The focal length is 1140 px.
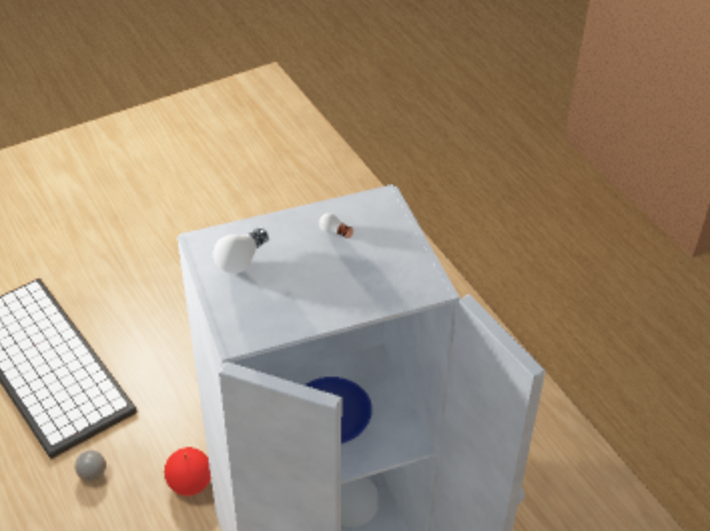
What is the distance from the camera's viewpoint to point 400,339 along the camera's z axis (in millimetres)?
1256

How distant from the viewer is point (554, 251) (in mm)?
2750

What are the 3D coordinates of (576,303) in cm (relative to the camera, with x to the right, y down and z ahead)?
(51.4, 8.9, 263.3)

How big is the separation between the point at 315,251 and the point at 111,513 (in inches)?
22.24

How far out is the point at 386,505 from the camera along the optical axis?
57.51 inches

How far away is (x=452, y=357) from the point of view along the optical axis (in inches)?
43.48

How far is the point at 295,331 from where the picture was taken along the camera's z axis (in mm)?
1017

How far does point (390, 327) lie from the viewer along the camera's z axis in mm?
1285

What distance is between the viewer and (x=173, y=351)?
64.59 inches

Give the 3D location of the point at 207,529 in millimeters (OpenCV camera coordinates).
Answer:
(-185, 334, 1441)

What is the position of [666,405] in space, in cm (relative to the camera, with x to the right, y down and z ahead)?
(66.8, 30.1, 243.2)

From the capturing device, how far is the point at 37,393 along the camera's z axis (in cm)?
156.5

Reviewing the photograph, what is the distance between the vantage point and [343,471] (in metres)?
1.21
